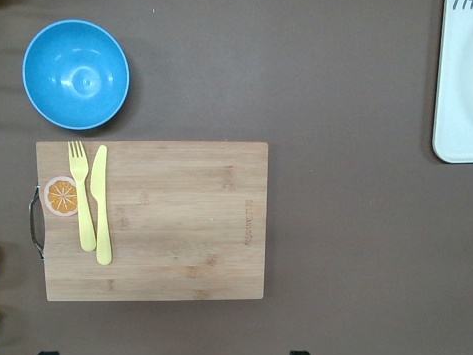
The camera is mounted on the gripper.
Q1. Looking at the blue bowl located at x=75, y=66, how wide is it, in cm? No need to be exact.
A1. approx. 13 centimetres

